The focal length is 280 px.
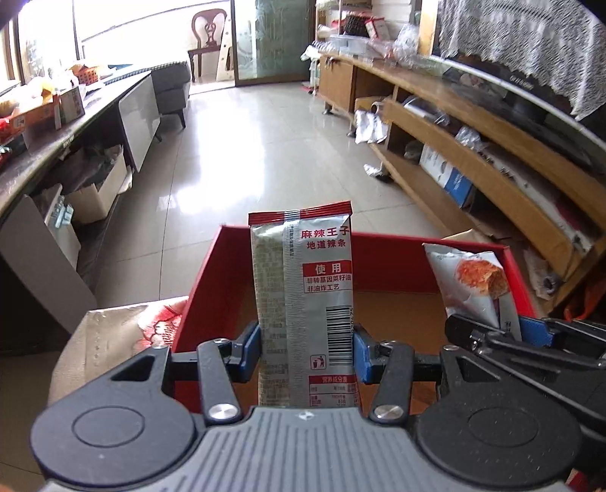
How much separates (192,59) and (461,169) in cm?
313.5

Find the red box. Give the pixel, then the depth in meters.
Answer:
(398, 265), 0.251 meters

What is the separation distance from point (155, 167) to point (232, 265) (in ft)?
3.481

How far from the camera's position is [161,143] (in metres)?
1.220

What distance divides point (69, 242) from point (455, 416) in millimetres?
693

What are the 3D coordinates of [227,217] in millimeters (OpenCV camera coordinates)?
(-232, -134, 806)

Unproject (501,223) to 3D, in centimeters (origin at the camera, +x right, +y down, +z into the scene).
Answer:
(52.3, -10.5, 61.2)

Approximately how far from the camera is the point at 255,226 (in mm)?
151

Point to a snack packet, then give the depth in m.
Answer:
(305, 288), 0.138 m

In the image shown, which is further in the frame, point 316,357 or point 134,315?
point 134,315

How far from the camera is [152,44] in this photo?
2109 millimetres

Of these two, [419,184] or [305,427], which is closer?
[305,427]

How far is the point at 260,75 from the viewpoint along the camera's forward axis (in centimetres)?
212.4

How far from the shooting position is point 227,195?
88.2cm

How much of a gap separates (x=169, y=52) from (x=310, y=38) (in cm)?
164.3

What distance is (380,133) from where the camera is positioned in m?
0.882

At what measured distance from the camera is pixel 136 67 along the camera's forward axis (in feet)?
3.792

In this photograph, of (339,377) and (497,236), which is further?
(497,236)

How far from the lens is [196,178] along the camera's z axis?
3.150 ft
